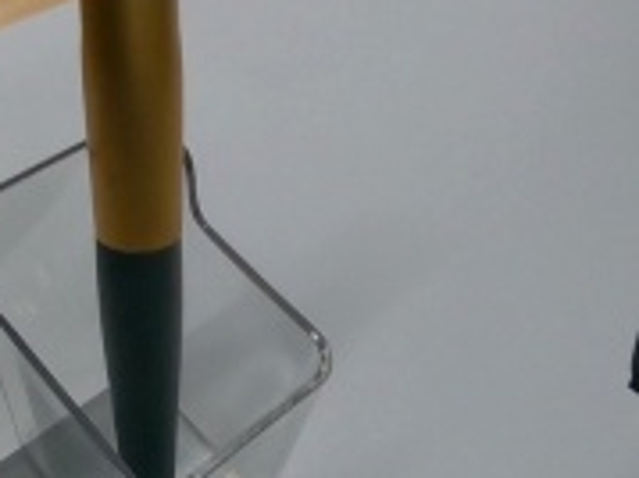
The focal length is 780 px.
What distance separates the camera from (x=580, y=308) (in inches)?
10.86

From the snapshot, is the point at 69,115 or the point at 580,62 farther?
the point at 580,62

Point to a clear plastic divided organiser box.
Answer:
[255, 419]

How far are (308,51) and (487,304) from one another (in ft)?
0.449

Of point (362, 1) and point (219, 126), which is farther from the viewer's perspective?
point (362, 1)

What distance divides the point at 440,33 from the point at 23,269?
25.6 centimetres

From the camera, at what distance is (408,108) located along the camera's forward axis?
0.326 m

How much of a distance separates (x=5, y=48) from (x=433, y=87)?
0.175 meters

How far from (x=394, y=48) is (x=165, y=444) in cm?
22.8

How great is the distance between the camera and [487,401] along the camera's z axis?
245 millimetres

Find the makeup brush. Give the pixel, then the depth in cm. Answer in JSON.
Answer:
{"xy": [137, 219], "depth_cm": 13.8}

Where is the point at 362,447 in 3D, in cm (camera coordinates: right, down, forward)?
(1.2, 6.2, 22.7)

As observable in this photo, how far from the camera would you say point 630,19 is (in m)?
0.393

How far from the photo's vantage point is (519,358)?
0.258 m

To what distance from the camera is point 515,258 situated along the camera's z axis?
0.285 m

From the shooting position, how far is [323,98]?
0.321 metres

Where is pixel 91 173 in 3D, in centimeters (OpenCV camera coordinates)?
(-4.1, -1.2, 13.8)

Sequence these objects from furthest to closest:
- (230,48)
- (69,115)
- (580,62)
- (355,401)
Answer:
1. (580,62)
2. (230,48)
3. (69,115)
4. (355,401)

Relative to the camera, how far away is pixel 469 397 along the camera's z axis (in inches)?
9.64
